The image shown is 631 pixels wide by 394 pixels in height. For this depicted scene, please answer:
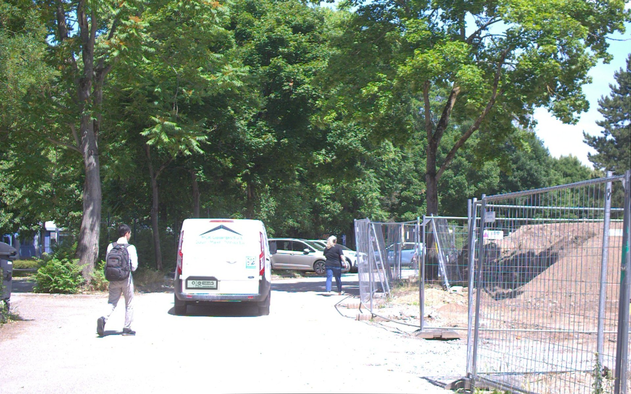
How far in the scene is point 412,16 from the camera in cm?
3204

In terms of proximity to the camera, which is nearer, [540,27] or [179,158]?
[540,27]

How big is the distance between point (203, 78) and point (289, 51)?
34.4ft

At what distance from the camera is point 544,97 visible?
27160mm

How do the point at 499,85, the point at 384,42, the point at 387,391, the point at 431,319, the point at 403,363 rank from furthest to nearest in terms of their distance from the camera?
the point at 499,85 → the point at 384,42 → the point at 431,319 → the point at 403,363 → the point at 387,391

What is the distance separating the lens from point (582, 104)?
86.9 feet

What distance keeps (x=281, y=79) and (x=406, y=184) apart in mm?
27296

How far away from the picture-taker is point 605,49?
1173 inches

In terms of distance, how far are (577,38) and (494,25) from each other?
392cm

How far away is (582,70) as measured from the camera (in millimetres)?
27172

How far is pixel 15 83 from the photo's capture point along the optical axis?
14.9 meters

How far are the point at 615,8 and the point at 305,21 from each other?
15.0 meters

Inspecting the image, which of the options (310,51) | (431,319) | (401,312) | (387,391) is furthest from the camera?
(310,51)

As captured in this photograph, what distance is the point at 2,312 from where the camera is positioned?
63.1 ft

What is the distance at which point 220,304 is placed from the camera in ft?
76.3

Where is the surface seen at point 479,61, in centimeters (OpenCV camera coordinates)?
(420, -332, 2851)

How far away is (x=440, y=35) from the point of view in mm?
28149

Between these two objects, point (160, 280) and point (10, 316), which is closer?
point (10, 316)

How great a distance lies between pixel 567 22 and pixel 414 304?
761cm

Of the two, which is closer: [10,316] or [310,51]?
[10,316]

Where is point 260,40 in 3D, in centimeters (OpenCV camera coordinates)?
(-194, -554, 4129)

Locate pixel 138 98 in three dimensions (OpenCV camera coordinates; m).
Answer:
(-5.08, -2.71, 32.72)

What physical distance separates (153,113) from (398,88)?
6.97 meters
